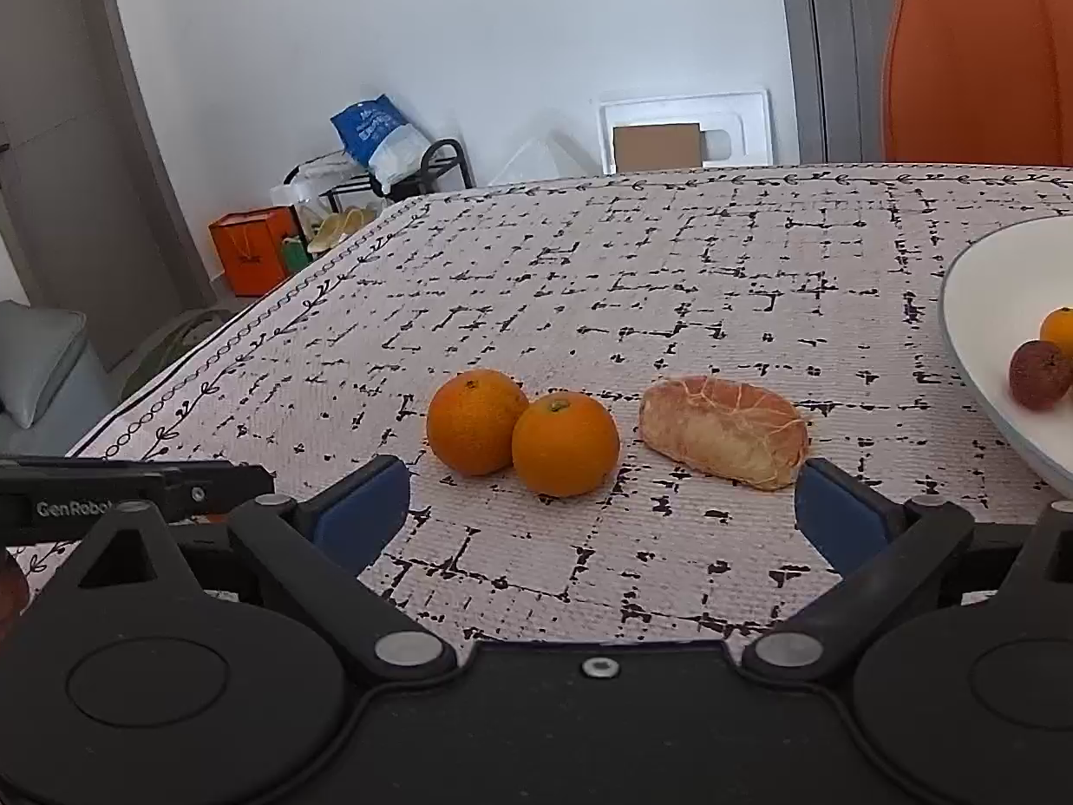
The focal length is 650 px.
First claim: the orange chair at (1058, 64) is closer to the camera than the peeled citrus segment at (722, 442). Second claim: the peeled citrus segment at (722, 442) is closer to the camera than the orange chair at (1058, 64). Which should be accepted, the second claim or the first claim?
the second claim
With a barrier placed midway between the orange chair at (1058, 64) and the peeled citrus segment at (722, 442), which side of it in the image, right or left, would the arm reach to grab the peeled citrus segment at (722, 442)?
left
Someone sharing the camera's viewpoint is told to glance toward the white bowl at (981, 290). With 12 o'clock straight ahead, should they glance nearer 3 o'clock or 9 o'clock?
3 o'clock
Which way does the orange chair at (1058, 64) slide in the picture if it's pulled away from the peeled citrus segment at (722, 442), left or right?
right
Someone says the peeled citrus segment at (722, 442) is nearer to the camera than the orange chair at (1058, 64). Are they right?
yes
